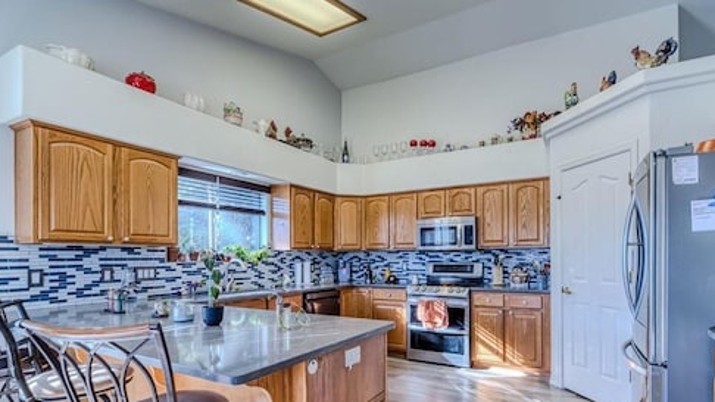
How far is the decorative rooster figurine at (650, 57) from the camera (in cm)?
293.4
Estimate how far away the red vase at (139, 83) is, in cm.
312.7
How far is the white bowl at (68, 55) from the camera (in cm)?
273.6
